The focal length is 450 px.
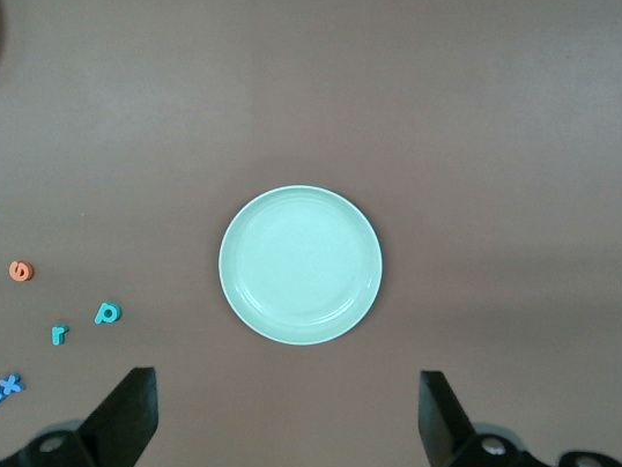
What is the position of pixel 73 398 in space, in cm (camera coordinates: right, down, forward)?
(-32.4, 22.5, 62.2)

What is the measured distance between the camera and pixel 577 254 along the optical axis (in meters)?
0.55

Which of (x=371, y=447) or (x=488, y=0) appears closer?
(x=488, y=0)

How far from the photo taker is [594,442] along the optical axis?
58.3cm

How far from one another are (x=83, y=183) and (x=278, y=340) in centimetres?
31.8

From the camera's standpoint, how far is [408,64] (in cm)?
52.4

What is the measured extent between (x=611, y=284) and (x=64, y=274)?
0.70 m

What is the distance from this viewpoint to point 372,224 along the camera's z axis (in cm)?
55.7

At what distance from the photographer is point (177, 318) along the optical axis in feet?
1.95

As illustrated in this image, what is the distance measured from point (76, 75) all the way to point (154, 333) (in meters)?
0.34

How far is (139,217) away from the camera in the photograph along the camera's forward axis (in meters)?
0.58

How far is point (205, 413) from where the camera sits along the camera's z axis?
0.61 m

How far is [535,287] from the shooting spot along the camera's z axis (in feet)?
1.83

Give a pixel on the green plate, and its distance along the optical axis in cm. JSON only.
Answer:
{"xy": [302, 266], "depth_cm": 56.4}

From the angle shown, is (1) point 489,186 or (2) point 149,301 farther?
(2) point 149,301

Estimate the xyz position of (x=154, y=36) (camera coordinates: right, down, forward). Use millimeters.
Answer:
(-191, -240, 538)

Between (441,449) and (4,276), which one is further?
(4,276)

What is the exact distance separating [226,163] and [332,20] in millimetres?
215
